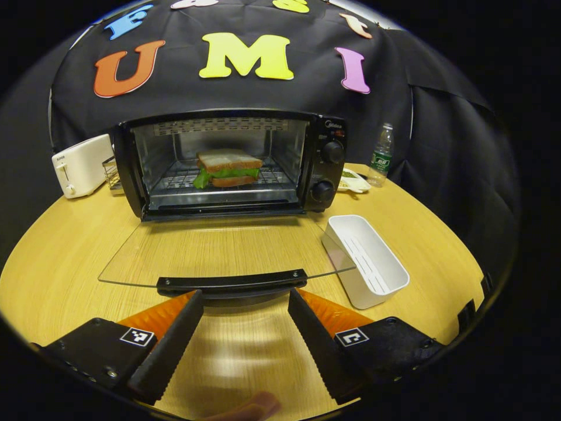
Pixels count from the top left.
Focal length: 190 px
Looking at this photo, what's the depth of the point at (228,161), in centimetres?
29.2 centimetres or so.
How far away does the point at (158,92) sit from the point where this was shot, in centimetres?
40.0 centimetres or so.
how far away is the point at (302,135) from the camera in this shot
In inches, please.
Around 9.7 inches.
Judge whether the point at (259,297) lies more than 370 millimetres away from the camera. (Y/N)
N
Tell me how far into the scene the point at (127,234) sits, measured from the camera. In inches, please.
Depth: 8.9 inches.
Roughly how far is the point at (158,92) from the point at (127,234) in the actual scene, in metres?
Around 0.549 metres.
